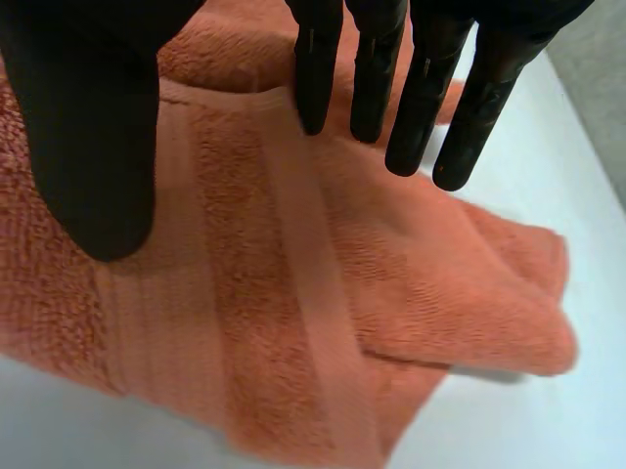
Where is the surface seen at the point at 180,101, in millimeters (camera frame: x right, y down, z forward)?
(-59, -59, 175)

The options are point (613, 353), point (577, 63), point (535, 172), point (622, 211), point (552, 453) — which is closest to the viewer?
point (552, 453)

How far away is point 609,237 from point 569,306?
0.198 meters

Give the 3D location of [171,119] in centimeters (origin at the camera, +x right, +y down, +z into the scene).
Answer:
(-6.1, -5.0, 17.0)

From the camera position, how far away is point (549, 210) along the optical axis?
1.173 feet

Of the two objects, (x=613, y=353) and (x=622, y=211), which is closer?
(x=613, y=353)

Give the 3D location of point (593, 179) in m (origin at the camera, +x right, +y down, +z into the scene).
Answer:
(0.369, -0.068, 0.496)

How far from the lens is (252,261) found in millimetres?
159

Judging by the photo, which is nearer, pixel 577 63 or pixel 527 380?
pixel 527 380

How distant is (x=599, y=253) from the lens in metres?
0.390

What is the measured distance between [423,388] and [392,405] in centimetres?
2.0

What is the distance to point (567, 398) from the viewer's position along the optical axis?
24.7 centimetres

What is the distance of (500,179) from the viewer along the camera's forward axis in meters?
0.325

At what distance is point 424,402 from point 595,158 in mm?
548

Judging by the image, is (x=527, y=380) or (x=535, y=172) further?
(x=535, y=172)

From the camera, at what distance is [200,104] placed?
0.179 metres

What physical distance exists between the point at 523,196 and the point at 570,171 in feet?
0.557

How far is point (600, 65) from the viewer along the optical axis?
0.580 m

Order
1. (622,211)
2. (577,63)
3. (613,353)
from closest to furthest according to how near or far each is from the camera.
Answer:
(613,353) < (622,211) < (577,63)

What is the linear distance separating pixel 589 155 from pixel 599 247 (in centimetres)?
20.5

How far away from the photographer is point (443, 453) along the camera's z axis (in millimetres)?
173

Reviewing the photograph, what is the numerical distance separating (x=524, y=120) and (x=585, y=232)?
0.137m

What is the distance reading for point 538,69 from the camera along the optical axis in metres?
0.569
